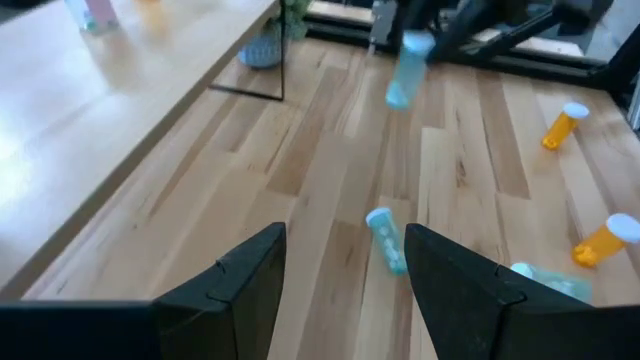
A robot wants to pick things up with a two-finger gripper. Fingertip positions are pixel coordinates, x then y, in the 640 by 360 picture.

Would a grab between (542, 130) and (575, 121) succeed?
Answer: Yes

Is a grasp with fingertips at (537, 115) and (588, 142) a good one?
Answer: Yes

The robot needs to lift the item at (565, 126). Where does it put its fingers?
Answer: [[545, 119], [581, 136]]

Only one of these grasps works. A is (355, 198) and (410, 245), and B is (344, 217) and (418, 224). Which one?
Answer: B

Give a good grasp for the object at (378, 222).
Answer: [[362, 234], [400, 217]]

